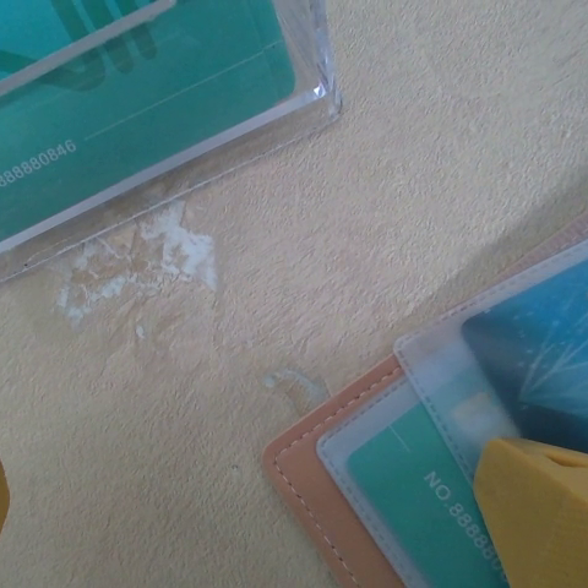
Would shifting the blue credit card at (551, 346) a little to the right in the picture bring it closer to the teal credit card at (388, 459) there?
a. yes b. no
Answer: b
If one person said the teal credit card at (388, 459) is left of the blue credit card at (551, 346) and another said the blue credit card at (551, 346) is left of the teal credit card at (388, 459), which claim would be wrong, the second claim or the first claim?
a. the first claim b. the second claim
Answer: b
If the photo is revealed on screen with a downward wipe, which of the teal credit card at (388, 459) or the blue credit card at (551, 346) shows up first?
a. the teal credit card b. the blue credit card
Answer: b
